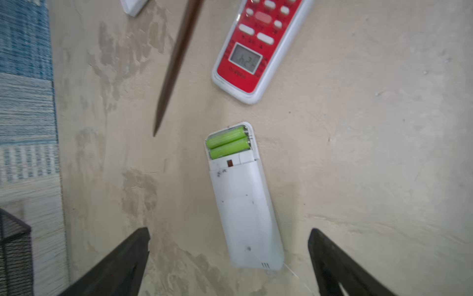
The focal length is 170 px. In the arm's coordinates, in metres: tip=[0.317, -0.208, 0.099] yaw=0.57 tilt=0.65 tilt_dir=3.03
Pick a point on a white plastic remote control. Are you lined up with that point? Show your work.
White plastic remote control: at (245, 205)
Where the gripper would land, going straight down: (261, 199)
Offset right in the image ≈ -0.015 m
Offset up in the image ≈ -0.007 m
Image right, in the arm's axes = (cos(yaw), sin(yaw)) = (cos(0.57), sin(0.57)) = (0.842, 0.540)
Image up, in the arm's axes = (-sin(yaw), cos(yaw)) = (-0.540, 0.842)
Move = offset right × image right + offset up × image up = -0.015 × (0.842, 0.540) + (-0.007) × (-0.540, 0.842) = (-0.009, -0.014) m
New position = tip + move = (0.317, -0.208) + (-0.009, -0.014) = (0.308, -0.222) m
Distance to move = √((-0.009)² + (-0.014)²) = 0.017 m
Lined up (within 0.02 m)? 0.017 < 0.02, so yes
